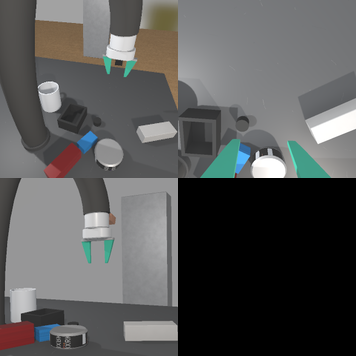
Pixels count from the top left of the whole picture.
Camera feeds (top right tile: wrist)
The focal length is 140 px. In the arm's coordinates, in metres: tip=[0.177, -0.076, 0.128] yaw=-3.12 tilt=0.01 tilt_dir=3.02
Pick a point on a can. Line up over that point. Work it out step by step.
Can: pixel (268, 163)
Going straight down, the gripper lands at: (259, 89)
Error right in the image ≈ 0.024 m
Error up in the image ≈ -0.166 m
Image right, in the arm's axes = (cos(yaw), sin(yaw)) = (cos(-3.12), sin(-3.12)) = (-1.000, -0.022)
Image up, in the arm's axes = (-sin(yaw), cos(yaw)) = (0.022, -1.000)
Move = error right × image right + error up × image up = 0.024 × (-1.000, -0.022) + (-0.166) × (0.022, -1.000) = (-0.028, 0.165) m
New position = tip + move = (0.177, -0.076) + (-0.028, 0.165) = (0.149, 0.089) m
Distance to move = √((-0.028)² + 0.165²) = 0.167 m
Already lined up (within 0.02 m)? 0.167 ≥ 0.02, so no
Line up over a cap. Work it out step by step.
Cap: pixel (242, 123)
Going straight down, the gripper lands at: (259, 89)
Error right in the image ≈ -0.035 m
Error up in the image ≈ -0.073 m
Image right, in the arm's axes = (cos(yaw), sin(yaw)) = (cos(-3.12), sin(-3.12)) = (-1.000, -0.022)
Image up, in the arm's axes = (-sin(yaw), cos(yaw)) = (0.022, -1.000)
Move = error right × image right + error up × image up = -0.035 × (-1.000, -0.022) + (-0.073) × (0.022, -1.000) = (0.033, 0.074) m
New position = tip + move = (0.177, -0.076) + (0.033, 0.074) = (0.210, -0.002) m
Distance to move = √(0.033² + 0.074²) = 0.081 m
Already lined up (within 0.02 m)? 0.081 ≥ 0.02, so no
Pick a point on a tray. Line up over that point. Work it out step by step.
Tray: pixel (200, 132)
Going straight down, the gripper lands at: (259, 89)
Error right in the image ≈ -0.137 m
Error up in the image ≈ -0.109 m
Image right, in the arm's axes = (cos(yaw), sin(yaw)) = (cos(-3.12), sin(-3.12)) = (-1.000, -0.022)
Image up, in the arm's axes = (-sin(yaw), cos(yaw)) = (0.022, -1.000)
Move = error right × image right + error up × image up = -0.137 × (-1.000, -0.022) + (-0.109) × (0.022, -1.000) = (0.135, 0.112) m
New position = tip + move = (0.177, -0.076) + (0.135, 0.112) = (0.312, 0.036) m
Distance to move = √(0.135² + 0.112²) = 0.175 m
Already lined up (within 0.02 m)? 0.175 ≥ 0.02, so no
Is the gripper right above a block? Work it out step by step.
Block: pixel (242, 157)
Going straight down, the gripper lands at: (259, 89)
Error right in the image ≈ -0.034 m
Error up in the image ≈ -0.154 m
Image right, in the arm's axes = (cos(yaw), sin(yaw)) = (cos(-3.12), sin(-3.12)) = (-1.000, -0.022)
Image up, in the arm's axes = (-sin(yaw), cos(yaw)) = (0.022, -1.000)
Move = error right × image right + error up × image up = -0.034 × (-1.000, -0.022) + (-0.154) × (0.022, -1.000) = (0.031, 0.155) m
New position = tip + move = (0.177, -0.076) + (0.031, 0.155) = (0.208, 0.079) m
Distance to move = √(0.031² + 0.155²) = 0.158 m
Lined up (within 0.02 m)? 0.158 ≥ 0.02, so no
